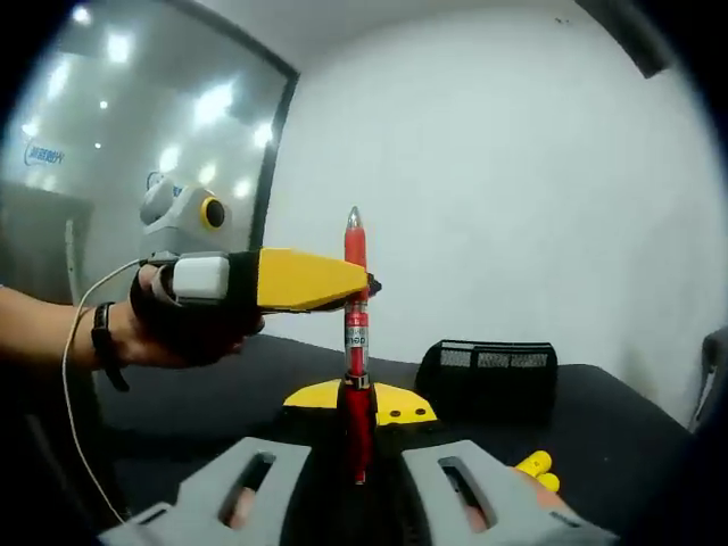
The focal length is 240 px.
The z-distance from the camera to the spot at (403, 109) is 0.747 meters.
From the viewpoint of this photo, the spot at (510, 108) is 0.551 meters away.
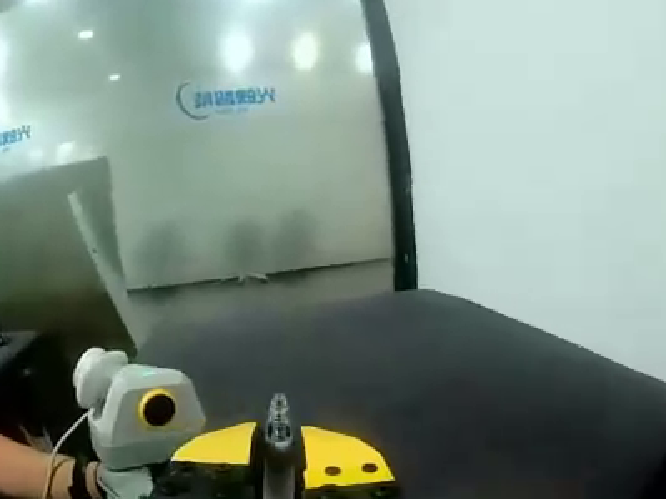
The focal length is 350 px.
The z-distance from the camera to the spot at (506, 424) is 0.315 meters.
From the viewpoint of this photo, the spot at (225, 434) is 0.093 meters away.
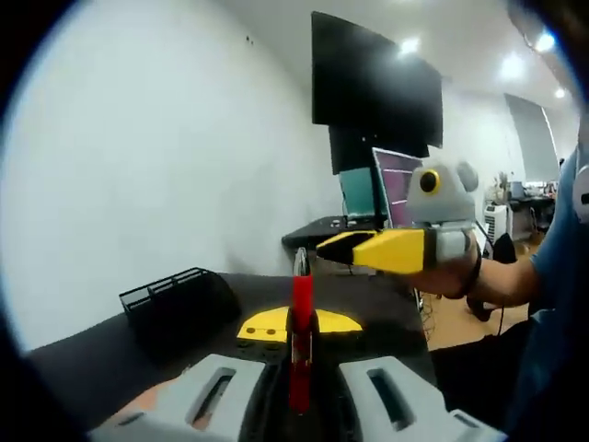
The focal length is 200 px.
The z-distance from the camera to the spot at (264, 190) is 1.133 meters.
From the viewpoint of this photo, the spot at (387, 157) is 0.485 meters away.
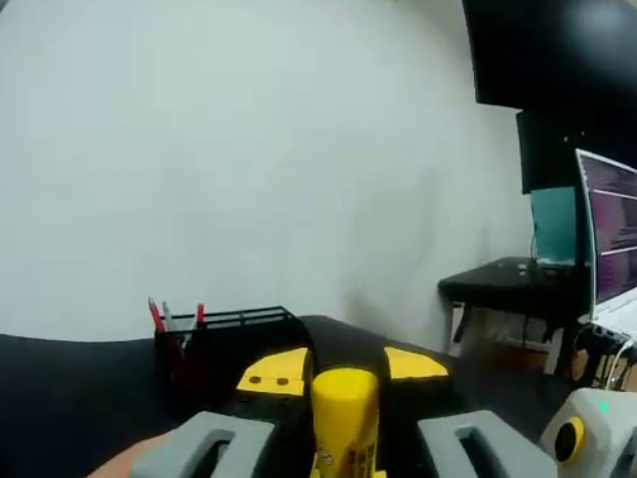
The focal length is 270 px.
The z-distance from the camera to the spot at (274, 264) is 0.677 meters.
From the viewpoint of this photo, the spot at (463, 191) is 1.211 meters away.
